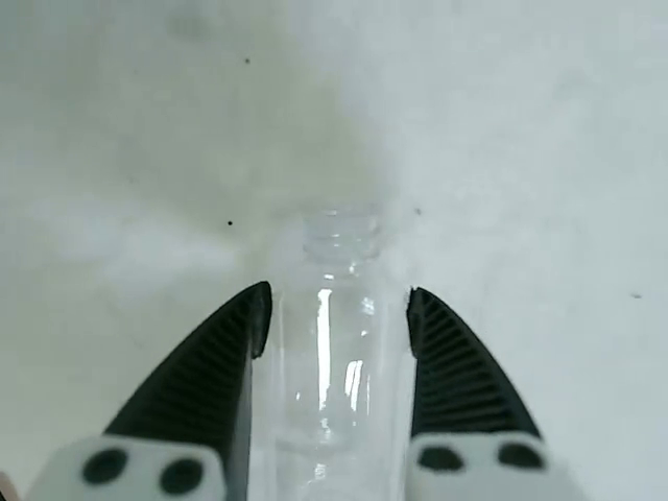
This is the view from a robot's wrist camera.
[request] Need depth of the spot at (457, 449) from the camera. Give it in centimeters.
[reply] roughly 7.7 cm
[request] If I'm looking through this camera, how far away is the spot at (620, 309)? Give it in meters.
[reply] roughly 0.170 m
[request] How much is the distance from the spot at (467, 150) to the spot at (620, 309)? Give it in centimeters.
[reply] roughly 8.5 cm
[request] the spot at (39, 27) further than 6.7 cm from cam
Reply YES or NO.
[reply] YES
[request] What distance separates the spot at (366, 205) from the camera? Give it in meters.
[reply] roughly 0.150 m
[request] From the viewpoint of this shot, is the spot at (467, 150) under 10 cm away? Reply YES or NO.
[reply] NO
